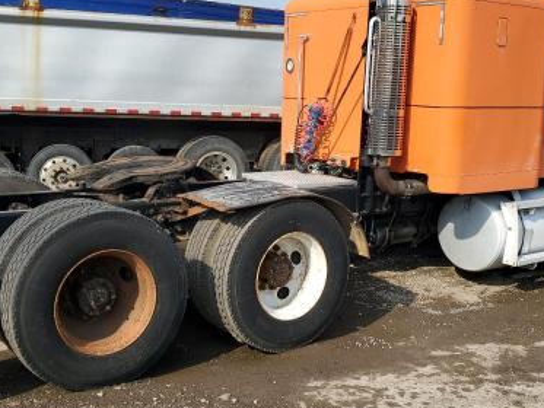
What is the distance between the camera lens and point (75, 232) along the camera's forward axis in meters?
4.56

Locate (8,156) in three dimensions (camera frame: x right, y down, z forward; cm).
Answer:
(-382, -69, 1166)

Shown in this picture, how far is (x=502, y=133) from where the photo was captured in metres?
6.94

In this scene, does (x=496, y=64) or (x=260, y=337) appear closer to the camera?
(x=260, y=337)

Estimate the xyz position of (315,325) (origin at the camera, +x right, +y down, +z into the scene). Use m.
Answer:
(0.31, 0.87, 5.76)

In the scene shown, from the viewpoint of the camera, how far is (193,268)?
550 cm

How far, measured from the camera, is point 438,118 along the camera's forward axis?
261 inches

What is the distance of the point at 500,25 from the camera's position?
262 inches

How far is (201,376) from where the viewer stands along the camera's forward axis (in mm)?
5123

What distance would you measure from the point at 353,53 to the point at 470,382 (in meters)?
3.01

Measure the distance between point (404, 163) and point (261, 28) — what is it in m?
6.46

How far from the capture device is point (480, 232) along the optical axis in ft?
24.2

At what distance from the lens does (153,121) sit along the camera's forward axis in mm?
12204

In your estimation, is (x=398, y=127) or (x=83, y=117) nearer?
(x=398, y=127)

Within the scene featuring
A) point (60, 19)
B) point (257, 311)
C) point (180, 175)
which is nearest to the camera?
point (257, 311)

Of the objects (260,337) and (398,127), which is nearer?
(260,337)

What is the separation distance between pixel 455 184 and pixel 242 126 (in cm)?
664

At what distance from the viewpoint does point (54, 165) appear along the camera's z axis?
37.8 ft

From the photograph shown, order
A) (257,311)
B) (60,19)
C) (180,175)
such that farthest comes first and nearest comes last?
(60,19) → (180,175) → (257,311)

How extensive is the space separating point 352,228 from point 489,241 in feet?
5.87

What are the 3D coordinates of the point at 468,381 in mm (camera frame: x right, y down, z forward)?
(1303, 1172, 5319)

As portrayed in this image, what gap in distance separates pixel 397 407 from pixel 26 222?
2435 mm

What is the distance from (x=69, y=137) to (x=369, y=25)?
21.3ft
